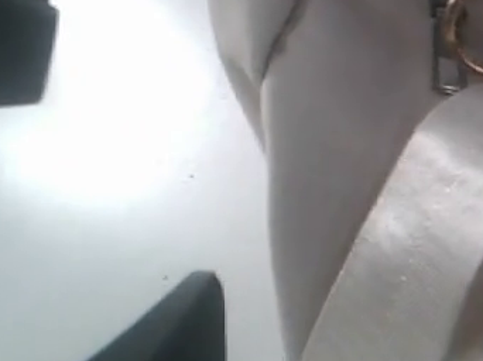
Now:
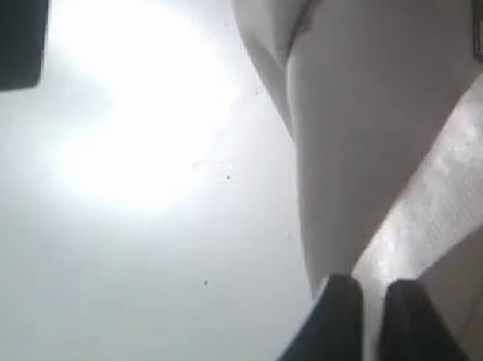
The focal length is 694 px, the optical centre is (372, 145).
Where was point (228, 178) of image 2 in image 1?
[192, 177]
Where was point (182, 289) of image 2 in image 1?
[144, 284]
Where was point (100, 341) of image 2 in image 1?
[61, 333]
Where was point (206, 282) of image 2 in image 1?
[168, 277]
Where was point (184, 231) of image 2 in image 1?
[147, 228]
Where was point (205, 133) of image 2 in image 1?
[170, 133]
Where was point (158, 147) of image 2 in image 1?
[123, 145]
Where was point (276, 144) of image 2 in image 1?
[240, 146]
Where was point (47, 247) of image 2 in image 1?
[7, 240]
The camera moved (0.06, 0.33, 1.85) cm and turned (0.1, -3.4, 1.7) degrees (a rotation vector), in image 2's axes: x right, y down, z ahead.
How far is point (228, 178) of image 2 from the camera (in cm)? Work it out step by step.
Same point in image 1: (192, 177)
Lens distortion: small
Corrected for the turn = (192, 177) rotated by (-0.1, 3.4, -1.7) degrees = (236, 182)
Parallax in x = 236 − 228 = 8 px, too small to triangulate
Depth by eye ≈ 35.7 cm
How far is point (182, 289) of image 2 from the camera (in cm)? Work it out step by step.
Same point in image 1: (144, 284)
Lens distortion: small
Corrected for the turn = (144, 284) rotated by (-0.1, 3.4, -1.7) degrees = (193, 289)
Parallax in x = 193 − 182 = 11 px
Pixels from centre = 193 − 372 = -179 px
Depth = (focal length × move right − pixels from centre × move ahead) ÷ parallax = (694 × 0.06 − (-179) × 1.85) ÷ 11 = (41.64 − (-331.15)) ÷ 11 = 372.79 ÷ 11 = 33.9 cm
